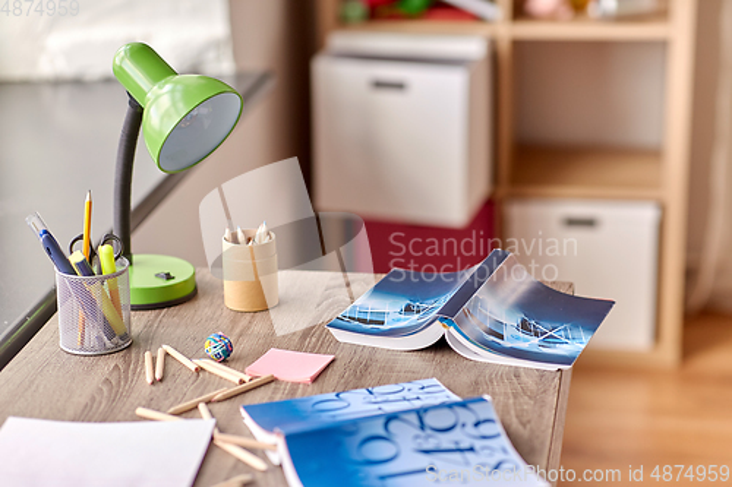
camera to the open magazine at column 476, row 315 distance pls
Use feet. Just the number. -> 4.6
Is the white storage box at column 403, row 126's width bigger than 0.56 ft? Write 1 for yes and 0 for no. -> 1
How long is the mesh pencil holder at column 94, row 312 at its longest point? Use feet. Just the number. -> 0.4
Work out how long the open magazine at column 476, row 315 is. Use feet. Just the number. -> 1.0
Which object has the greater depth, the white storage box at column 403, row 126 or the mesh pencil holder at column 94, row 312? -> white storage box
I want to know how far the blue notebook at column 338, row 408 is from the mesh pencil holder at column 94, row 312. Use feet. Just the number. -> 1.0
